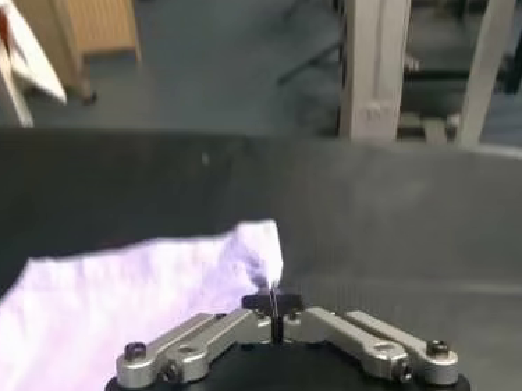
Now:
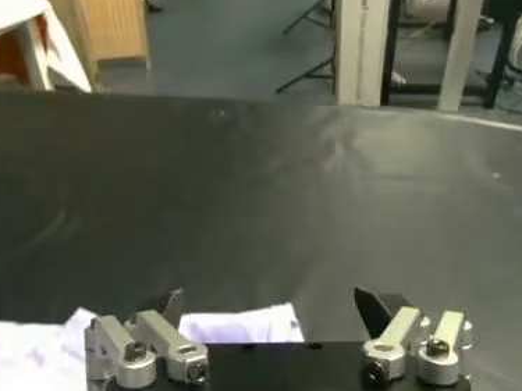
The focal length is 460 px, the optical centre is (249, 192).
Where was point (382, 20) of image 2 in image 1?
[404, 2]
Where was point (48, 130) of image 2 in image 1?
out of view
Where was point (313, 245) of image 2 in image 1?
out of view
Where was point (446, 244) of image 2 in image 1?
out of view
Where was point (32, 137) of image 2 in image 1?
out of view
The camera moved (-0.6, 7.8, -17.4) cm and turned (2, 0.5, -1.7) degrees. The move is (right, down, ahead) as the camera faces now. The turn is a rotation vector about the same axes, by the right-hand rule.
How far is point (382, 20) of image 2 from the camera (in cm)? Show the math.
Match in image 1: (404, 2)
Lens distortion: small
Without the rotation = (404, 2) rotated by (-2, -0.5, 1.7) degrees = (403, 26)
Disparity in x = 403 - 382 = 21 px
Pixels from centre = 403 - 249 = 154 px
Depth = (focal length * move right - pixels from centre * move ahead) / disparity = (460 * (-0.6) - 154 * (-17.4)) / 21 = (-276 - (-2679.6)) / 21 = 2403.6 / 21 = 114.5 cm
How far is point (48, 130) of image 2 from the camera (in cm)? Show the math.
Match in image 1: out of view, so can't triangulate
Depth by eye: about 51.7 cm
